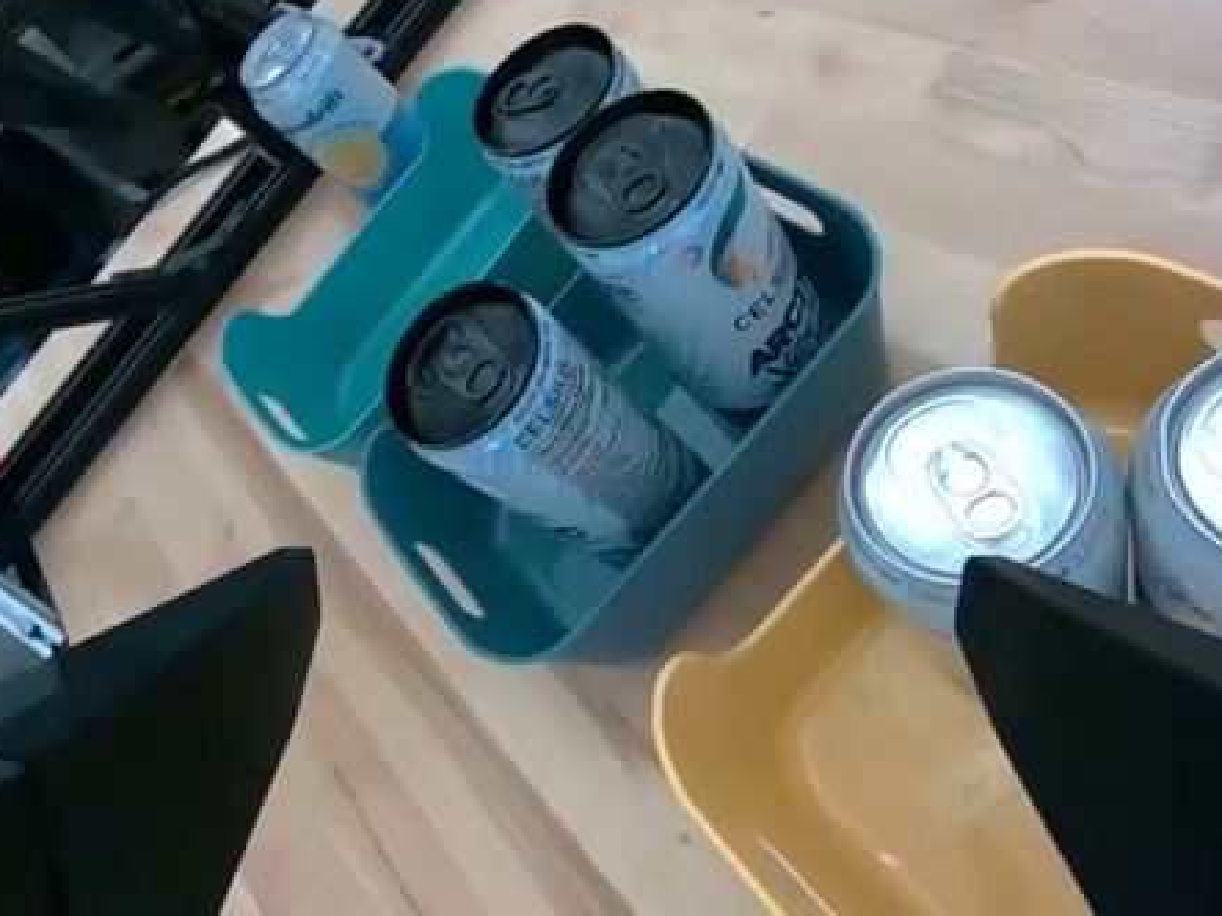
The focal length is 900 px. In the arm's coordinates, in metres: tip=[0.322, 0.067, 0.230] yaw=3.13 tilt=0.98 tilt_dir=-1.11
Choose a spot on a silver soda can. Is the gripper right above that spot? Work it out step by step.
Silver soda can: at (514, 415)
Where the gripper would land: (1003, 763)
Offset right in the picture ≈ -0.081 m
Offset up in the picture ≈ 0.081 m
Picture right, in the arm's axes = (cos(yaw), sin(yaw)) = (cos(3.13), sin(3.13)) = (-1.000, 0.012)
Picture up, in the arm's axes = (-sin(yaw), cos(yaw)) = (-0.012, -1.000)
Move = offset right × picture right + offset up × picture up = -0.081 × (-1.000, 0.012) + 0.081 × (-0.012, -1.000) = (0.080, -0.082) m
Goal = tip + move = (0.322, 0.067) + (0.080, -0.082) = (0.402, -0.015) m
Distance to move = √(0.080² + (-0.082)²) = 0.115 m
Lined up (within 0.02 m)? 0.115 ≥ 0.02, so no
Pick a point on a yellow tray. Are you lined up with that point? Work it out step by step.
Yellow tray: at (845, 782)
Where the gripper would land: (1003, 763)
Offset right in the picture ≈ -0.049 m
Offset up in the picture ≈ -0.004 m
Picture right, in the arm's axes = (cos(yaw), sin(yaw)) = (cos(3.13), sin(3.13)) = (-1.000, 0.012)
Picture up, in the arm's axes = (-sin(yaw), cos(yaw)) = (-0.012, -1.000)
Move = offset right × picture right + offset up × picture up = -0.049 × (-1.000, 0.012) + (-0.004) × (-0.012, -1.000) = (0.049, 0.003) m
Goal = tip + move = (0.322, 0.067) + (0.049, 0.003) = (0.371, 0.070) m
Distance to move = √(0.049² + 0.003²) = 0.049 m
Lined up (within 0.02 m)? 0.049 ≥ 0.02, so no
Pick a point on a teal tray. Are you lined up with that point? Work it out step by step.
Teal tray: at (448, 235)
Where the gripper would land: (1003, 763)
Offset right in the picture ≈ -0.239 m
Offset up in the picture ≈ 0.306 m
Picture right, in the arm's axes = (cos(yaw), sin(yaw)) = (cos(3.13), sin(3.13)) = (-1.000, 0.012)
Picture up, in the arm's axes = (-sin(yaw), cos(yaw)) = (-0.012, -1.000)
Move = offset right × picture right + offset up × picture up = -0.239 × (-1.000, 0.012) + 0.306 × (-0.012, -1.000) = (0.235, -0.309) m
Goal = tip + move = (0.322, 0.067) + (0.235, -0.309) = (0.557, -0.242) m
Distance to move = √(0.235² + (-0.309)²) = 0.388 m
Lined up (within 0.02 m)? 0.388 ≥ 0.02, so no
